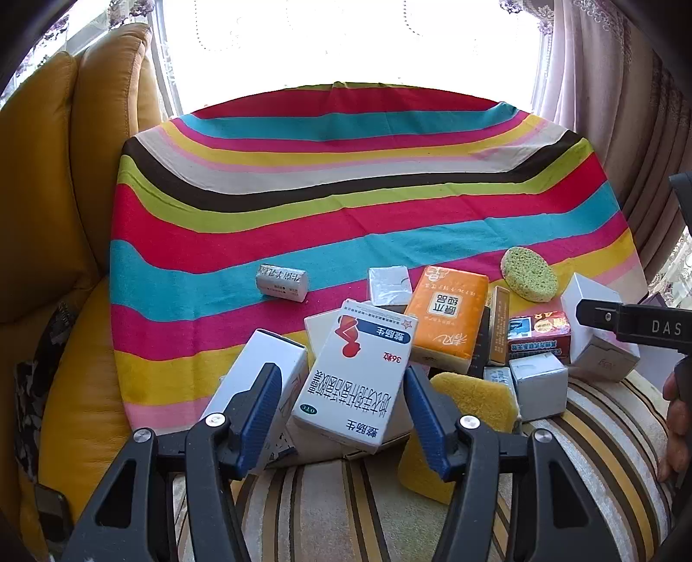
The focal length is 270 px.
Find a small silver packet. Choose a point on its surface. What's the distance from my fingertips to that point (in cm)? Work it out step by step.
Where the fingertips would meet: pixel (340, 368), depth: about 13.1 cm
Small silver packet: pixel (283, 283), depth: about 23.0 cm
Forward = object depth - fingertip depth = 23.0 - 13.1 = 9.9 cm
Right of the fingertips: about -5.1 cm
Down from the fingertips: about -4.8 cm
Total distance = sqrt(forward^2 + right^2 + down^2) = sqrt(9.9^2 + (-5.1)^2 + (-4.8)^2) = 12.1 cm
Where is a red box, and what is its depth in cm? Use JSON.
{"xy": [538, 331], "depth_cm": 17.3}
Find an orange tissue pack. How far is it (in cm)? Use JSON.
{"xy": [447, 316], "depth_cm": 15.6}
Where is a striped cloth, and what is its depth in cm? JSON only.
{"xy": [346, 208], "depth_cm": 34.1}
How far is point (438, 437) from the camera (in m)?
0.07
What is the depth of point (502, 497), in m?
0.09
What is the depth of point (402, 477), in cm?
11.2
